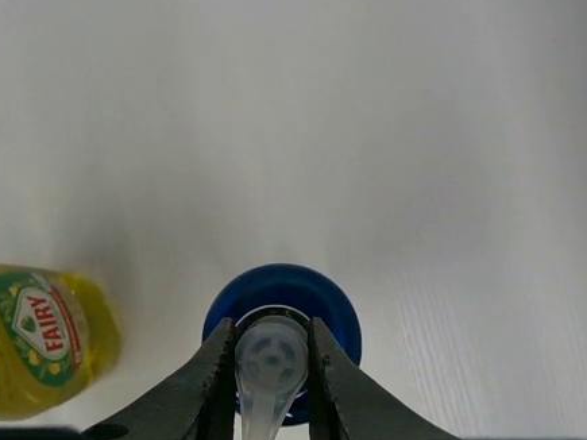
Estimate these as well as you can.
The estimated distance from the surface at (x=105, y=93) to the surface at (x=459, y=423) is 36 cm.
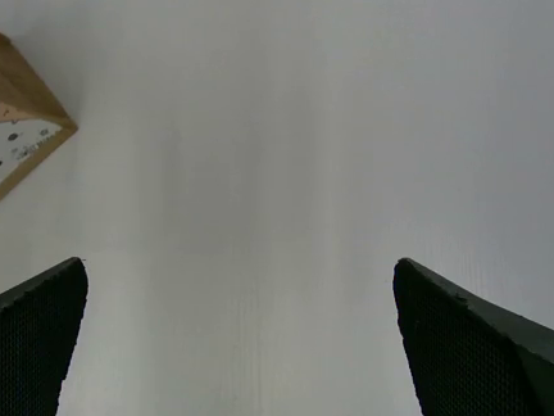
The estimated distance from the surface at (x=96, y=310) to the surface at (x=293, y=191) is 22 cm.
